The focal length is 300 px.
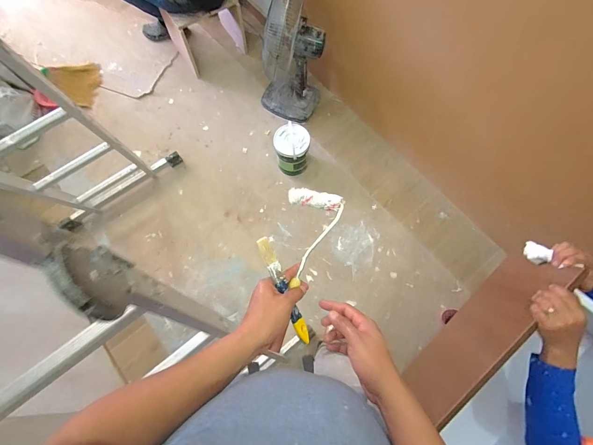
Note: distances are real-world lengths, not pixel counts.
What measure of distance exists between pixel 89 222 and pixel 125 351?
68.6cm

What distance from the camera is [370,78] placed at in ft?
5.418

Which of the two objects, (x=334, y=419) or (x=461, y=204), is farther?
(x=461, y=204)

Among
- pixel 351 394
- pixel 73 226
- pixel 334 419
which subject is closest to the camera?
pixel 334 419

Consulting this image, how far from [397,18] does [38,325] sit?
6.365ft

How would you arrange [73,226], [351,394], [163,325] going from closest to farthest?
[351,394] < [163,325] < [73,226]

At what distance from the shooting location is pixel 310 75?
177.4 centimetres

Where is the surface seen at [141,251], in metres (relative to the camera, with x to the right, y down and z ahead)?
(-0.776, 0.146, 1.500)

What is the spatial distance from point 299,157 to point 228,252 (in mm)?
588

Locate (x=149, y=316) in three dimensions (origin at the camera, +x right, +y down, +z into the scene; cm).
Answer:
(-66.0, 42.4, 134.8)

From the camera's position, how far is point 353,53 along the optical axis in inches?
63.54

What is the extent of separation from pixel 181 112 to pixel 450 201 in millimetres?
1611

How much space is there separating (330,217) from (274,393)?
1.259 meters

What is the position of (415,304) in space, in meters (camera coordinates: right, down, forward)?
(0.549, 0.378, 1.387)

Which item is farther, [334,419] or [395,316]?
[395,316]

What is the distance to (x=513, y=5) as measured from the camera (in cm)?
120.7

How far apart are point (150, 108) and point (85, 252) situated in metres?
1.729

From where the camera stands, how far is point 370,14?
1473 mm

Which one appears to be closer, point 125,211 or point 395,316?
point 395,316

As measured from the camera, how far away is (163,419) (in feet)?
1.135

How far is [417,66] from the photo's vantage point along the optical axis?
1.490 m

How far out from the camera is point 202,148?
169.8 cm

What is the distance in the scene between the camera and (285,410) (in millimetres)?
314
